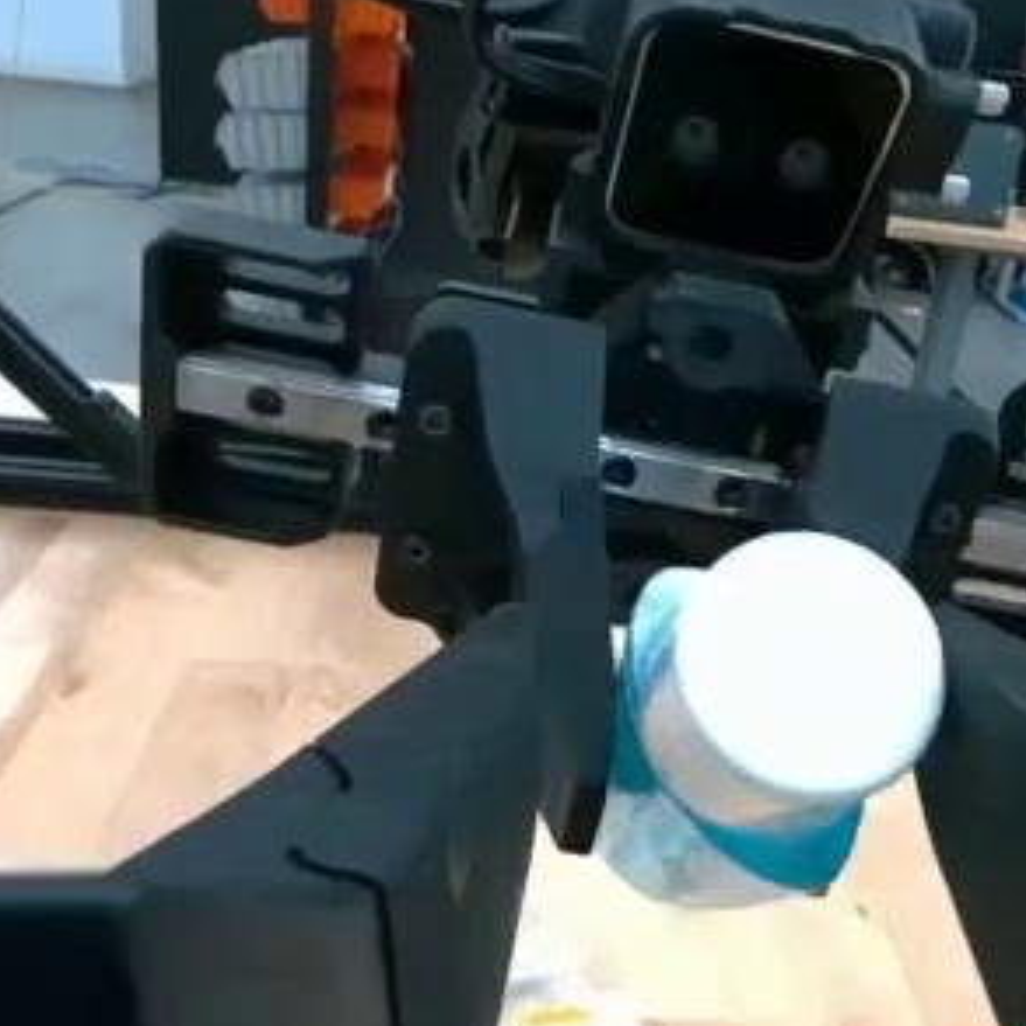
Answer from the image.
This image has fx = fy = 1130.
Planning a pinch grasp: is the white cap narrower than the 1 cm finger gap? no
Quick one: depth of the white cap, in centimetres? approx. 8.8 cm
